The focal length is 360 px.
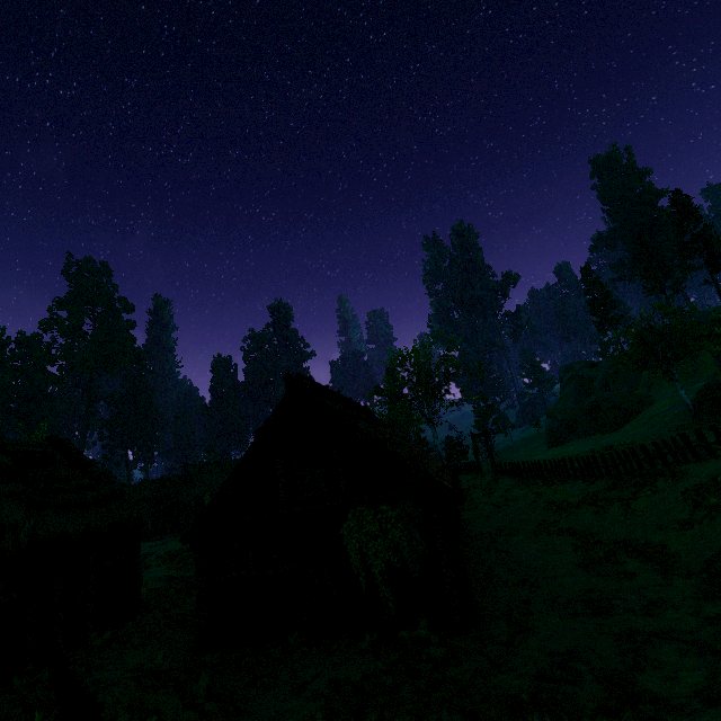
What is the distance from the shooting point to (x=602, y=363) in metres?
59.8

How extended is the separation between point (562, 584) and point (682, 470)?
8380 millimetres

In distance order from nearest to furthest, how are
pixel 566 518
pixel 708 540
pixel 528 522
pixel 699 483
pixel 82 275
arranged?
pixel 708 540
pixel 699 483
pixel 566 518
pixel 528 522
pixel 82 275

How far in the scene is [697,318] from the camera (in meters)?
43.5

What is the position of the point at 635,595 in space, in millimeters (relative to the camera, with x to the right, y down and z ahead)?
(7509, 6404, 9828)

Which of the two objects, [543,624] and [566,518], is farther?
[566,518]

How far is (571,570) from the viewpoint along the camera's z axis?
1234 cm

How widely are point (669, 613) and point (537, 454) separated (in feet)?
130

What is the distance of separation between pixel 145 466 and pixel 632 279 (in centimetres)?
10881

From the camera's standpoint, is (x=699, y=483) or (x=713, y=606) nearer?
(x=713, y=606)

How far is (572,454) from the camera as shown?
108 feet

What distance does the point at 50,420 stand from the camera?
72.2 metres

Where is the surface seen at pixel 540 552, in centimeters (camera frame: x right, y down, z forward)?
(738, 789, 1480)

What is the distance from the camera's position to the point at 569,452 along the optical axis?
37.7 metres

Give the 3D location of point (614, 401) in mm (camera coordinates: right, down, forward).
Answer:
(30544, 4944, 43344)

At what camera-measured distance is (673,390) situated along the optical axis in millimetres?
41531

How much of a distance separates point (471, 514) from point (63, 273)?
89.3 meters

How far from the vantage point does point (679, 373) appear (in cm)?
4272

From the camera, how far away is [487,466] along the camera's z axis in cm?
5412

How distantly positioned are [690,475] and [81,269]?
96.4 m

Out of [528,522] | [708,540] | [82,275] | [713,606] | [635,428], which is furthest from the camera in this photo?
[82,275]

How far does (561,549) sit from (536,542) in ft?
5.38

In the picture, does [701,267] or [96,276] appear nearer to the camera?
[701,267]
